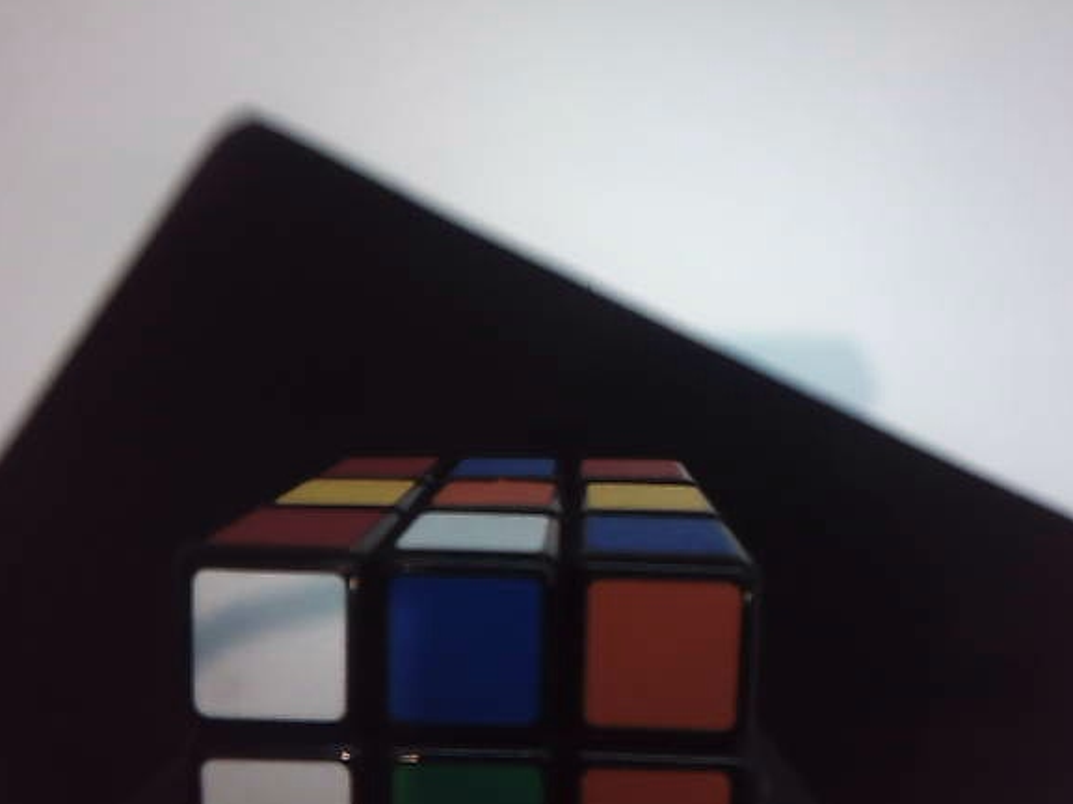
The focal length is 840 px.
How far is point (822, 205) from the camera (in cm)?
28.9
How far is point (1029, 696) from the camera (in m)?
0.247
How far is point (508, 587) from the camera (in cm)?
8.2
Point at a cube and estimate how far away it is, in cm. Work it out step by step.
Location: (469, 674)
Endpoints: (389, 650), (542, 650)
Size in pixels = 542 - 389 = 153 px
Real size ≈ 1.5 cm
Depth = focal length * real size / size in pixels = 840 * 1.5 / 153 = 8.2 cm
